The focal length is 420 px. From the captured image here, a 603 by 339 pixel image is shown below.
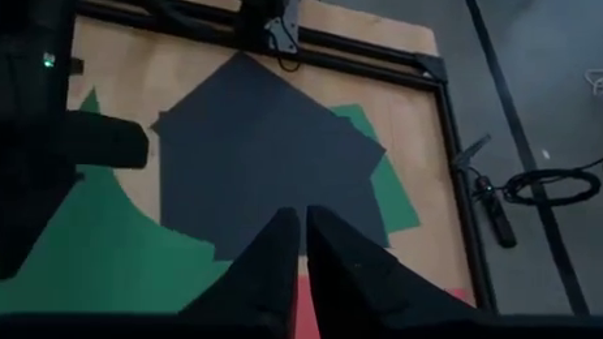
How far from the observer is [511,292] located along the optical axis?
1549 mm

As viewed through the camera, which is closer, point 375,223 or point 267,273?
point 267,273

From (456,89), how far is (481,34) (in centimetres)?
52.1

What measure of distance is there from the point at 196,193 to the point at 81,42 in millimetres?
317

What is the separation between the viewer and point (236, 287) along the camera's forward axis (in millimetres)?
63

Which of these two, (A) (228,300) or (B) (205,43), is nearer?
(A) (228,300)

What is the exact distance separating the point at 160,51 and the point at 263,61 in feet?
0.58

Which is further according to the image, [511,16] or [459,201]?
[511,16]

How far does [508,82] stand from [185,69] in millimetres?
1981

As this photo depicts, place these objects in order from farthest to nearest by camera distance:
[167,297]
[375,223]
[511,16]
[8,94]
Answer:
[511,16], [375,223], [167,297], [8,94]

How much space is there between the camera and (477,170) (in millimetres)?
1828

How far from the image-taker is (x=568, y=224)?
1800 mm

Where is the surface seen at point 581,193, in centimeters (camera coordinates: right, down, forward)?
(100.5, 8.5, 163.7)

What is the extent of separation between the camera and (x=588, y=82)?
241.2 cm

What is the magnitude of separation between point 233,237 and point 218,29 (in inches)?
15.01

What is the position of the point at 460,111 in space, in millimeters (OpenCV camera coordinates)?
(712, -264, 1985)

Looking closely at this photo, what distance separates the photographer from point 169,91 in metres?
0.64

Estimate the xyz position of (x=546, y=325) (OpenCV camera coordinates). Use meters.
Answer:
(0.019, 0.012, 0.036)

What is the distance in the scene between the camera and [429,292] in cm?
6.5

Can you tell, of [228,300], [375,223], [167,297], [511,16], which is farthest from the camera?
[511,16]

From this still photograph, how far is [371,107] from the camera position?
75.7cm

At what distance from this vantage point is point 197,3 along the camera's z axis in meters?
0.73

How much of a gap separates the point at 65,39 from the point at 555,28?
297.9cm
